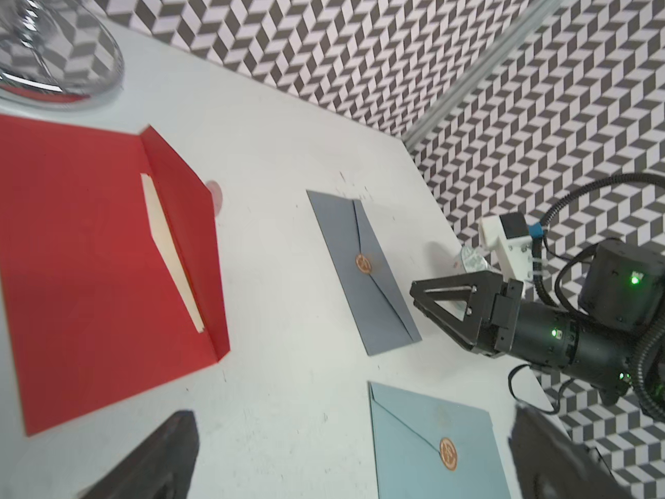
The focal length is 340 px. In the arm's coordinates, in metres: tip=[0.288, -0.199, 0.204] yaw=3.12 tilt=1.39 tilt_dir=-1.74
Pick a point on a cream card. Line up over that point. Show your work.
Cream card: at (168, 248)
Going straight down, the gripper lands: below the picture
Gap right in the picture ≈ -0.044 m
Gap up in the picture ≈ 0.178 m
Picture right, in the arm's axes = (cos(yaw), sin(yaw)) = (cos(3.12), sin(3.12)) = (-1.000, 0.022)
Picture up, in the arm's axes = (-sin(yaw), cos(yaw)) = (-0.022, -1.000)
Move = gap right × picture right + gap up × picture up = -0.044 × (-1.000, 0.022) + 0.178 × (-0.022, -1.000) = (0.040, -0.179) m
New position = tip + move = (0.288, -0.199) + (0.040, -0.179) = (0.328, -0.378) m
Length of the move = √(0.040² + (-0.179)²) = 0.183 m
Lined up before moving (within 0.02 m)? 0.183 ≥ 0.02, so no
